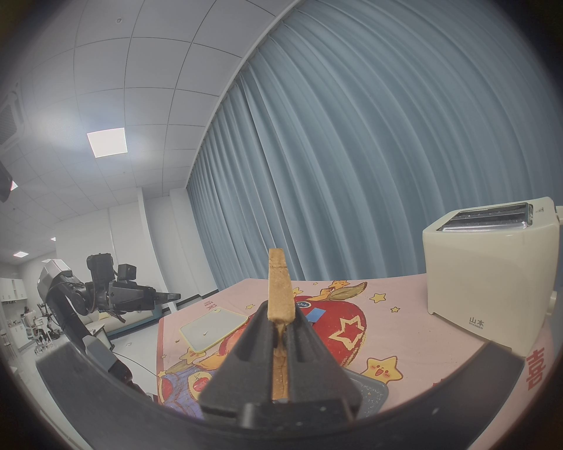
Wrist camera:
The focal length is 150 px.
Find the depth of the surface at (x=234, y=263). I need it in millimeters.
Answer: approx. 2283 millimeters
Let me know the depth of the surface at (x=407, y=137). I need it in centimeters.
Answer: approx. 56.8 centimeters
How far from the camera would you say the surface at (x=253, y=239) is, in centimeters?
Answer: approx. 171.8 centimeters
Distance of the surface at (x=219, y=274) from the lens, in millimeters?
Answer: approx. 3053 millimeters
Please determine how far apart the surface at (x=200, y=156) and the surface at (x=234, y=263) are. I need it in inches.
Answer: approx. 81.4 inches
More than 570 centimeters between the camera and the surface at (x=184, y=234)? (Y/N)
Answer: N
